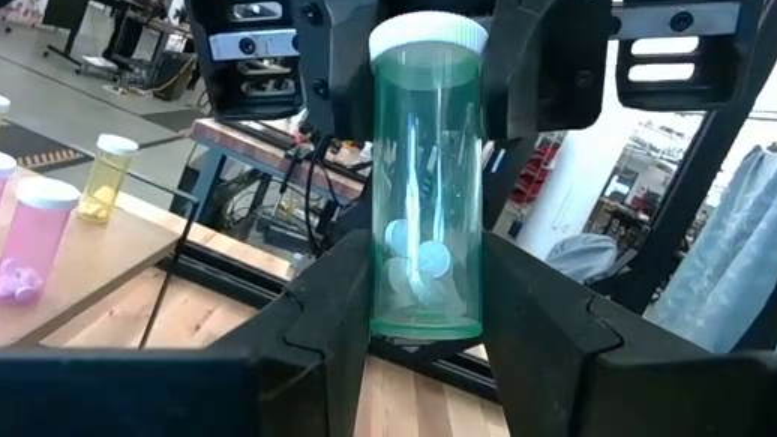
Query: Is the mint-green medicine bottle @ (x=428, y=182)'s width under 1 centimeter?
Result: No.
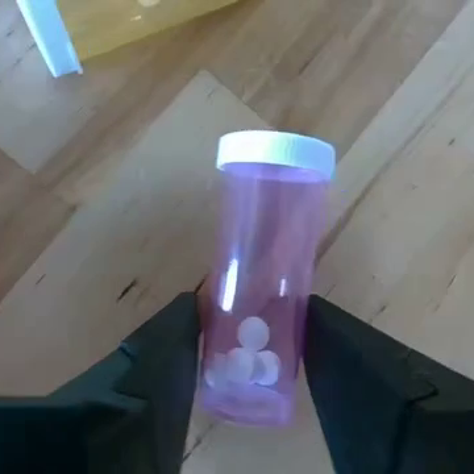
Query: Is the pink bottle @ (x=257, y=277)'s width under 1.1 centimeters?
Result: No.
